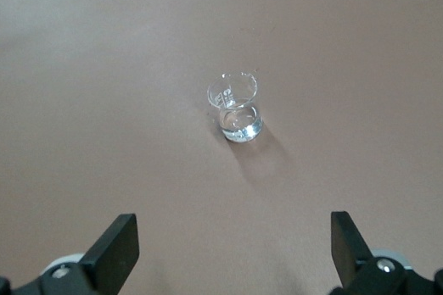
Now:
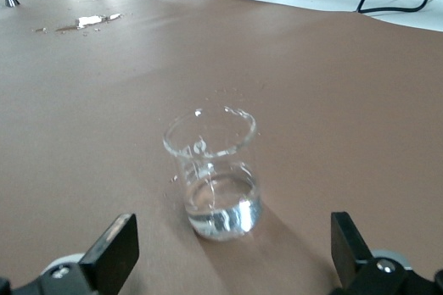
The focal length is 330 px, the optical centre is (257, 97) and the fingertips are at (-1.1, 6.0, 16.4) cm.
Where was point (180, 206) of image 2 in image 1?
[216, 122]
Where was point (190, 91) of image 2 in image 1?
[219, 28]
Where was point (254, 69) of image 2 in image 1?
[270, 6]
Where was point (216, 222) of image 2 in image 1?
[237, 134]
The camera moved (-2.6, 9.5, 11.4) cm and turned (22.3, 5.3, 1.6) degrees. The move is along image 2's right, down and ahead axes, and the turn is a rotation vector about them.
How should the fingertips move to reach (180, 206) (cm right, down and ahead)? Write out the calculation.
Same point in image 1: (216, 122)
Lens distortion: small
Corrected for the turn = (216, 122) rotated by (-22.3, -5.3, -1.6) degrees = (180, 266)
Disparity in y = 266 - 206 = 60 px
Pixels from centre = 266 - 97 = 169 px
Depth = (focal length * move down - pixels from centre * move ahead) / disparity = (330 * 9.5 - 169 * 11.4) / 60 = (3135 - 1926.6) / 60 = 1208.4 / 60 = 20.1 cm
Right of the camera ~ -4.8 cm
Down from the camera ~ 6.8 cm
From the fingertips = (right, down, depth) - fingertips = (-4.8, 6.8, 20.1) - (-1.1, 6.0, 16.4) = (-3.7, 0.8, 3.7) cm
Would the fingertips close on that exact spot? no
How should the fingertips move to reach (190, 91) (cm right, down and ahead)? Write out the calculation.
Same point in image 1: (219, 28)
Lens distortion: small
Corrected for the turn = (219, 28) rotated by (-22.3, -5.3, -1.6) degrees = (187, 160)
Disparity in y = 160 - 91 = 69 px
Pixels from centre = 160 - 97 = 63 px
Depth = (focal length * move down - pixels from centre * move ahead) / disparity = (330 * 9.5 - 63 * 11.4) / 69 = (3135 - 718.2) / 69 = 2416.8 / 69 = 35.0 cm
Right of the camera = (x - centre x) * depth / focal length = (190 - 257) * 35.0 / 330 = -7.1 cm
Down from the camera = (y - centre y) * depth / focal length = (91 - 97) * 35.0 / 330 = -0.6 cm
From the fingertips = (right, down, depth) - fingertips = (-7.1, -0.6, 35.0) - (-1.1, 6.0, 16.4) = (-6.0, -6.6, 18.6) cm
Would the fingertips close on that exact spot? no
